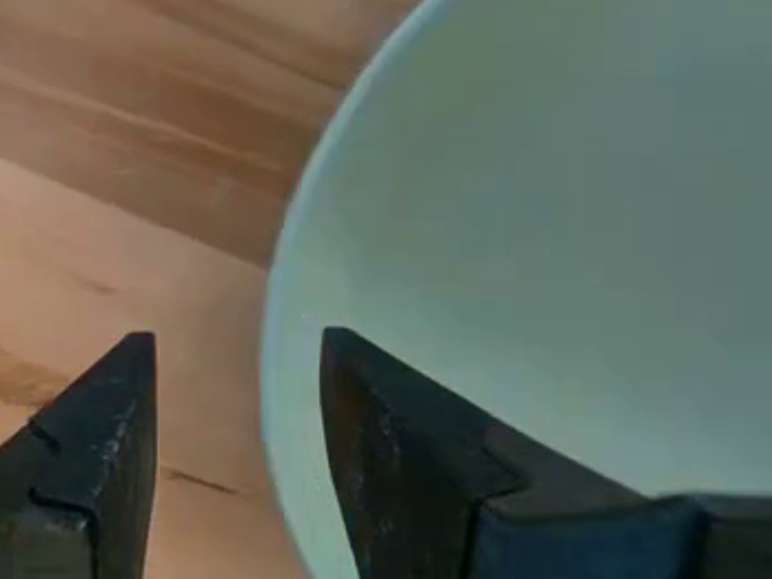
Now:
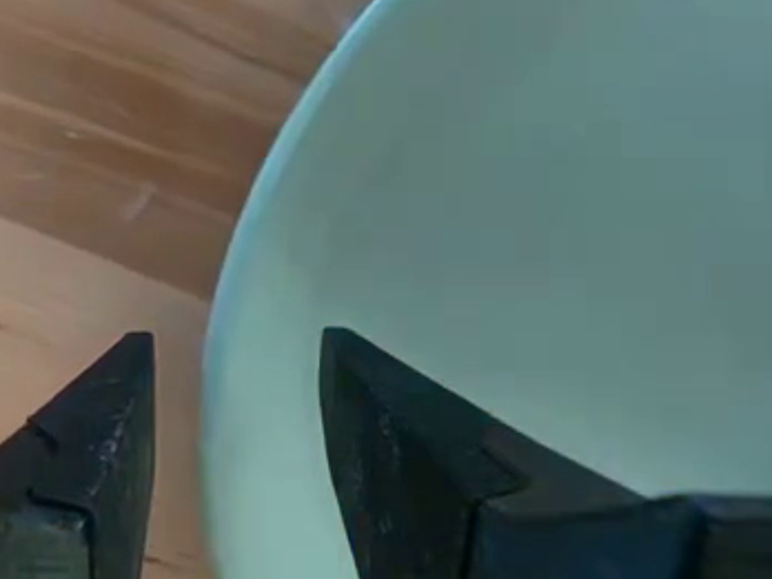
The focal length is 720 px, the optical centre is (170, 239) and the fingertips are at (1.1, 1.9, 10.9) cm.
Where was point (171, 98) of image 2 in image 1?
[241, 108]
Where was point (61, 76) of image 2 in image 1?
[156, 93]
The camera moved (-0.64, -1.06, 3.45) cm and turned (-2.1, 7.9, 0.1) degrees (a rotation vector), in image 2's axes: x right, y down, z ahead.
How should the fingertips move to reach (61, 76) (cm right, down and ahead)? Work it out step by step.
Same point in image 1: (156, 93)
Lens distortion: small, but there's too little parallax to triangulate reliably
Estimated depth ≈ 13.1 cm
Right of the camera = (x - centre x) × depth / focal length = (61 - 170) × 13.1 / 720 = -2.0 cm
Down from the camera = (y - centre y) × depth / focal length = (76 - 239) × 13.1 / 720 = -3.0 cm
From the fingertips = (right, down, depth) - fingertips = (-2.0, -3.0, 13.1) - (1.1, 1.9, 10.9) = (-3.1, -4.9, 2.2) cm
Would the fingertips close on that exact spot? no
